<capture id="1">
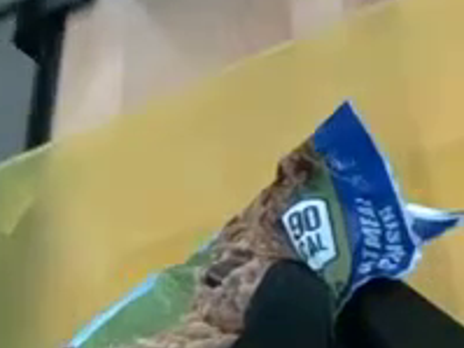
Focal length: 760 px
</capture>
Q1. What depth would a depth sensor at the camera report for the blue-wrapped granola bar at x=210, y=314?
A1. 10.2 centimetres

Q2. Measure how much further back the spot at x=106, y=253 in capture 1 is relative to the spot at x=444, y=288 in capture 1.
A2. 7.2 centimetres

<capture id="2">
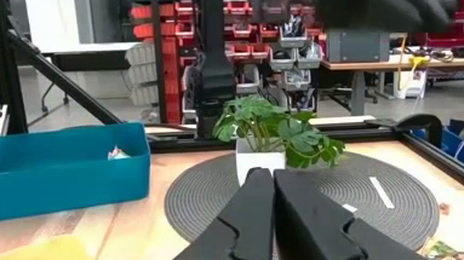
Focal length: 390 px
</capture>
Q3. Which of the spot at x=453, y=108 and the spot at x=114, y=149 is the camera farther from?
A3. the spot at x=453, y=108

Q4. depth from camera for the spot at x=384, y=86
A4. 415.4 centimetres

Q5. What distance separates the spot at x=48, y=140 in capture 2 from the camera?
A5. 66.3 centimetres

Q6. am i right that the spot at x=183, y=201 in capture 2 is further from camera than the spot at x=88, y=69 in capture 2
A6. no

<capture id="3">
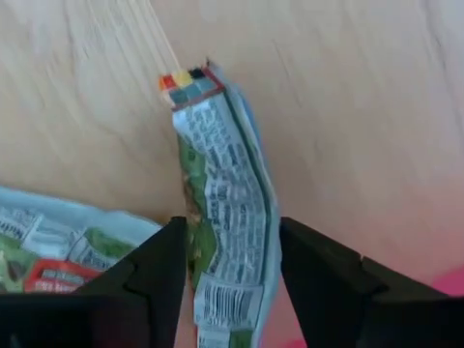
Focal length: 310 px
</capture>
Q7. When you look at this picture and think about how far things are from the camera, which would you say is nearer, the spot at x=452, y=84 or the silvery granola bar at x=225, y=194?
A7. the silvery granola bar at x=225, y=194

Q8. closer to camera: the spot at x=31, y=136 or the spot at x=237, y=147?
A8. the spot at x=237, y=147

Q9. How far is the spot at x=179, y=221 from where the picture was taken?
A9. 9.9 centimetres

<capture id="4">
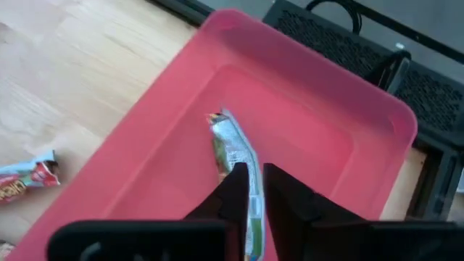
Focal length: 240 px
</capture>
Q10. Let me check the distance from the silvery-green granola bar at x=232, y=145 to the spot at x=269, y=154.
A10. 4.3 centimetres

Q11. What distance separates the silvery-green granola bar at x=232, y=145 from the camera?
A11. 20.7 centimetres

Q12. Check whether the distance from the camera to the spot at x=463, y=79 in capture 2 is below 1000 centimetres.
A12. yes

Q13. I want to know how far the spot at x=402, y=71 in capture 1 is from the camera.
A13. 26.6 centimetres

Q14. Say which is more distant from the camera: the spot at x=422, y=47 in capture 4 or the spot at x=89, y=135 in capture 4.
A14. the spot at x=422, y=47 in capture 4

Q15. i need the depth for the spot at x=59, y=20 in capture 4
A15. 26.3 centimetres

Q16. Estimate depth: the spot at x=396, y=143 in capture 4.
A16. 20.3 centimetres

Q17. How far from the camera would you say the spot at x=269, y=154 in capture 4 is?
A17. 22.9 centimetres

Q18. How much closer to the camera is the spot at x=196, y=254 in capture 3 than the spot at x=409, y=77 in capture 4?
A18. 12.9 centimetres

